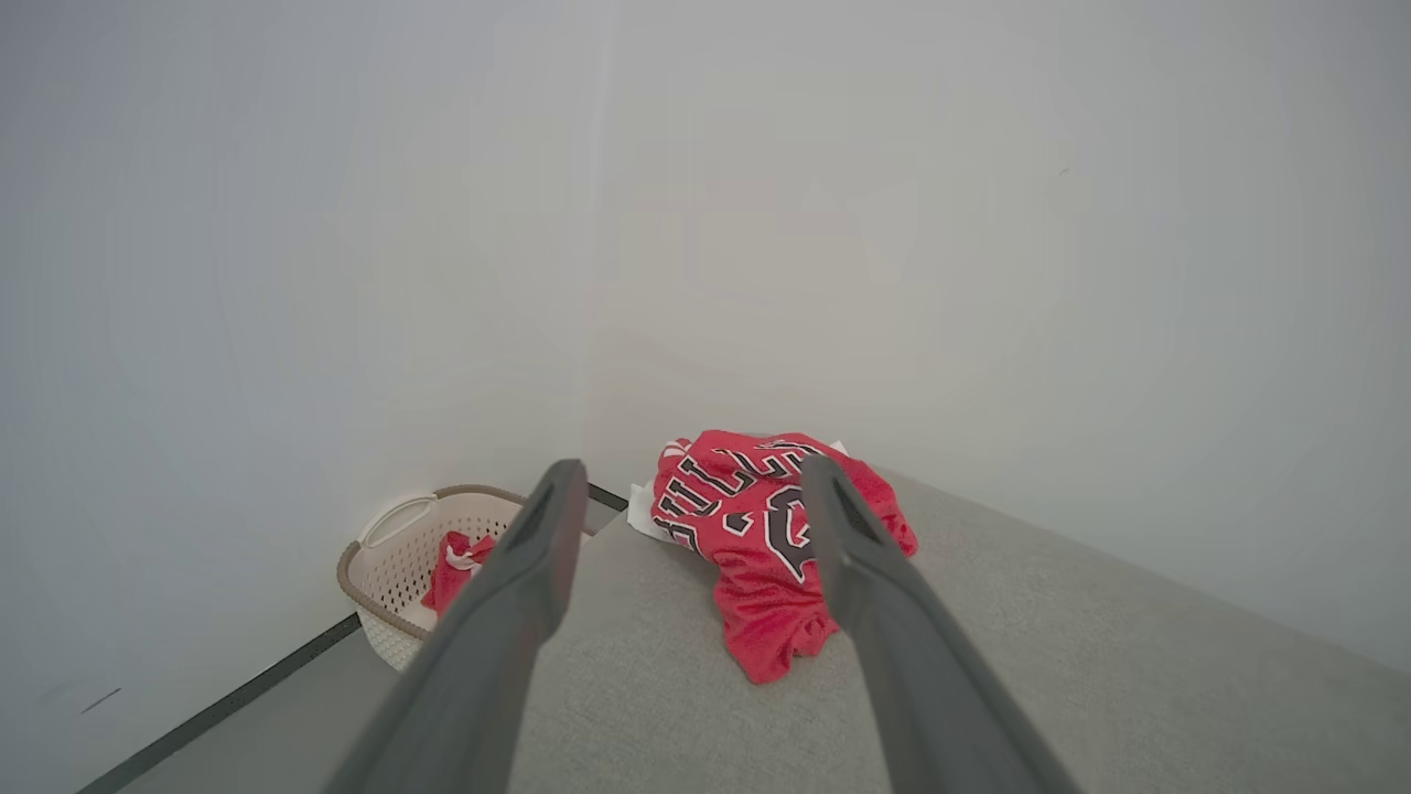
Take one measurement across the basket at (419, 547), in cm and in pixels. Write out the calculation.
True size ≈ 22.8 cm
Endpoints: (363, 626), (465, 485)
Size in the image = √((465 − 363)² + (626 − 485)²) = 174 px
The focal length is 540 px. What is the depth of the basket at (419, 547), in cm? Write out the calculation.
Distance from the camera = focal length × true size / size in the image = 540 × 22.8 / 174 = 70.8 cm
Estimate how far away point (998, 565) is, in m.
0.455
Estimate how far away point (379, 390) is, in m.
0.626
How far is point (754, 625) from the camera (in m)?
0.340
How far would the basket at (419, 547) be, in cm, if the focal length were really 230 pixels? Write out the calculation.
Distance from the camera = focal length × true size / size in the image = 230 × 22.8 / 174 = 30.1 cm
